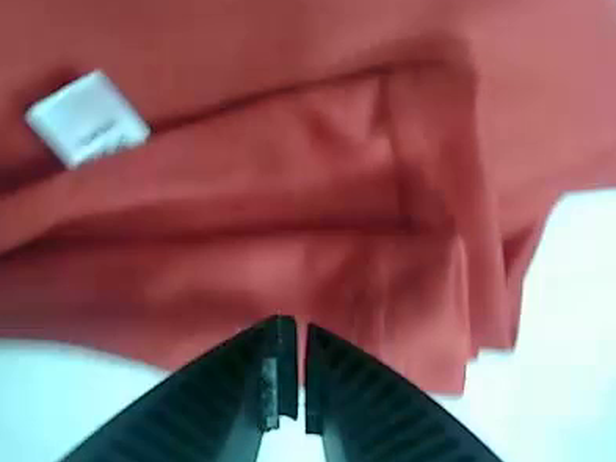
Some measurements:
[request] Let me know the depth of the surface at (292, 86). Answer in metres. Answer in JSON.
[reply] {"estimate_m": 0.159}
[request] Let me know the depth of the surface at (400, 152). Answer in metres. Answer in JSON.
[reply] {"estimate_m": 0.160}
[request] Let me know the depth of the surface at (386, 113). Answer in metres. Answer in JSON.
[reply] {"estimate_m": 0.157}
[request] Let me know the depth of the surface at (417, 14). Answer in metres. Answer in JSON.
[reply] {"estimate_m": 0.148}
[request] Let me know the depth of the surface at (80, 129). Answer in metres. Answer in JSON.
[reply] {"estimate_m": 0.163}
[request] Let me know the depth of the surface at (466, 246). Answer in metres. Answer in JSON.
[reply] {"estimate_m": 0.166}
